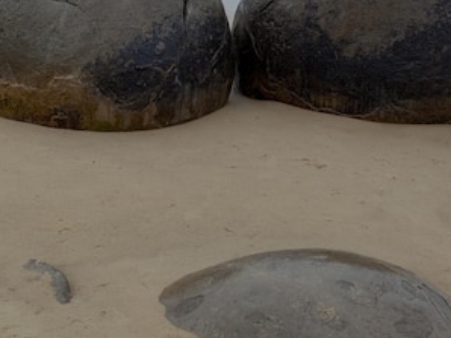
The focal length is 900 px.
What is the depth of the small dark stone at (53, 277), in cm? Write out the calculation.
Endpoints: (29, 259), (71, 300)
True size ≈ 19.5 cm
Size in the image = √((71 - 29)² + (300 - 259)²) = 59 px
Distance = focal length · true size / size in the image = 900 · 19.5 / 59 = 297.5 cm
